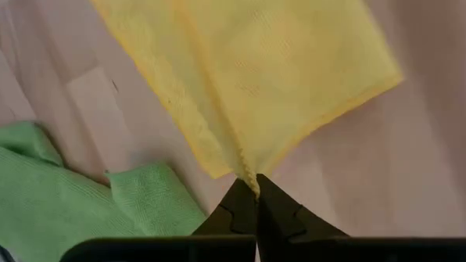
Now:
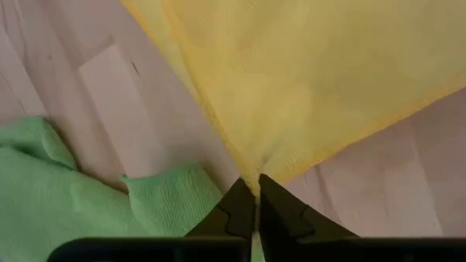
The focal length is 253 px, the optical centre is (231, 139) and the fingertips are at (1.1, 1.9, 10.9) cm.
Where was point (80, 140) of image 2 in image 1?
[67, 142]
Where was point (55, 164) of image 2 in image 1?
[45, 162]
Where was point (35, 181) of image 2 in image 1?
[28, 177]
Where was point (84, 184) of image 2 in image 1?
[71, 179]
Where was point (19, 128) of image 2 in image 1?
[12, 131]
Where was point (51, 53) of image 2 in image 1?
[43, 70]
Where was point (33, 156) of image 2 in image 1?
[24, 155]
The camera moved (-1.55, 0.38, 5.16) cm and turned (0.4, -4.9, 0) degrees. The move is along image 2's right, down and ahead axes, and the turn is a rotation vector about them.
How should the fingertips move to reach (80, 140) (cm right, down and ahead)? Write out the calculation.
Match in image 1: (67, 142)
Lens distortion: small
Corrected for the turn = (67, 142) rotated by (-0.4, 4.9, 0) degrees = (96, 144)
Shift in x = 96 - 80 = 16 px
Pixels from centre = 96 - 231 = -135 px
Depth = (focal length × move right - pixels from centre × move ahead) / shift = (253 × (-1.55) - (-135) × 5.16) / 16 = (-392.15 - (-696.6)) / 16 = 304.45 / 16 = 19.0 cm
Right of the camera = (x - centre x) × depth / focal length = (80 - 231) × 19.0 / 253 = -11.3 cm
Down from the camera = (y - centre y) × depth / focal length = (140 - 139) × 19.0 / 253 = 0.1 cm
Offset = (right, down, depth) - fingertips = (-11.3, 0.1, 19.0) - (1.1, 1.9, 10.9) = (-12.4, -1.8, 8.1) cm
Between the fingers? no
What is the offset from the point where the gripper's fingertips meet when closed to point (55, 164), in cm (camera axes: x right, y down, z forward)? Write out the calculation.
Match in image 1: (45, 162)
Lens distortion: small
Corrected for the turn = (45, 162) rotated by (-0.4, 4.9, 0) degrees = (76, 162)
Shift in x = 76 - 55 = 21 px
Pixels from centre = 76 - 231 = -155 px
Depth = (focal length × move right - pixels from centre × move ahead) / shift = (253 × (-1.55) - (-155) × 5.16) / 21 = (-392.15 - (-799.8)) / 21 = 407.65 / 21 = 19.4 cm
Right of the camera = (x - centre x) × depth / focal length = (55 - 231) × 19.4 / 253 = -13.5 cm
Down from the camera = (y - centre y) × depth / focal length = (164 - 139) × 19.4 / 253 = 1.9 cm
Offset = (right, down, depth) - fingertips = (-13.5, 1.9, 19.4) - (1.1, 1.9, 10.9) = (-14.6, 0.0, 8.5) cm
Between the fingers? no
